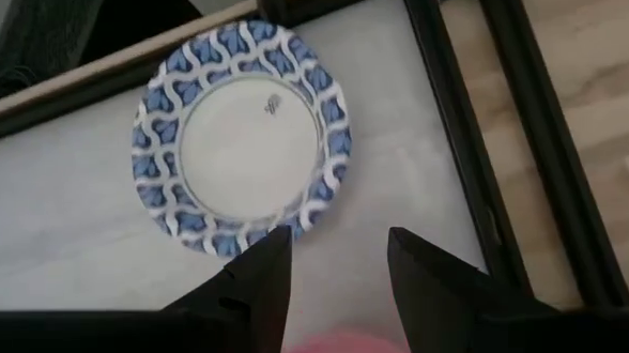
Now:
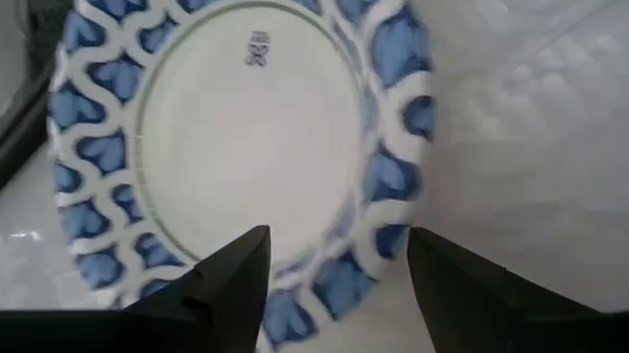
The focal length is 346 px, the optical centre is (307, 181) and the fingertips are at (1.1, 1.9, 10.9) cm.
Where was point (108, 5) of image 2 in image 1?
[201, 56]
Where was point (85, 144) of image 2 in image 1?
[157, 123]
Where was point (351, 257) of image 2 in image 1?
[297, 220]
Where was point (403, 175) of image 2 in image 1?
[327, 192]
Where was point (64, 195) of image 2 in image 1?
[138, 148]
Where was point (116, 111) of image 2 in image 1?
[178, 109]
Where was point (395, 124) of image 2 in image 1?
[329, 172]
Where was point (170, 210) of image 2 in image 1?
[198, 177]
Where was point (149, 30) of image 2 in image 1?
[215, 72]
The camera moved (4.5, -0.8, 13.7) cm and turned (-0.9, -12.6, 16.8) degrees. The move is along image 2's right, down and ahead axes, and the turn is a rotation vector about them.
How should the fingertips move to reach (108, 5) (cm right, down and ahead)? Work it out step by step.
Same point in image 1: (201, 56)
Lens distortion: small
With the camera's turn undone = (201, 56) rotated by (0.9, 12.6, -16.8) degrees = (248, 80)
Shift in x = 248 - 108 = 140 px
Pixels from centre = 248 - 307 = -59 px
Depth = (focal length * move right - pixels from centre * move ahead) / shift = (346 * 4.5 - (-59) * 13.7) / 140 = (1557 - (-808.3)) / 140 = 2365.3 / 140 = 16.9 cm
Right of the camera = (x - centre x) * depth / focal length = (108 - 307) * 16.9 / 346 = -9.7 cm
Down from the camera = (y - centre y) * depth / focal length = (5 - 181) * 16.9 / 346 = -8.6 cm
From the fingertips = (right, down, depth) - fingertips = (-9.7, -8.6, 16.9) - (1.1, 1.9, 10.9) = (-10.8, -10.5, 6.0) cm
Between the fingers? no
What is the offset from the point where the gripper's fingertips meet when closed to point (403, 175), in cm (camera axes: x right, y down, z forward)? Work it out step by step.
Same point in image 1: (327, 192)
Lens distortion: small, but there's too little parallax to triangulate reliably
Depth by eye: about 9.2 cm
Right of the camera = (x - centre x) * depth / focal length = (403 - 307) * 9.2 / 346 = 2.6 cm
Down from the camera = (y - centre y) * depth / focal length = (175 - 181) * 9.2 / 346 = -0.2 cm
From the fingertips = (right, down, depth) - fingertips = (2.6, -0.2, 9.2) - (1.1, 1.9, 10.9) = (1.5, -2.1, -1.7) cm
Between the fingers? no
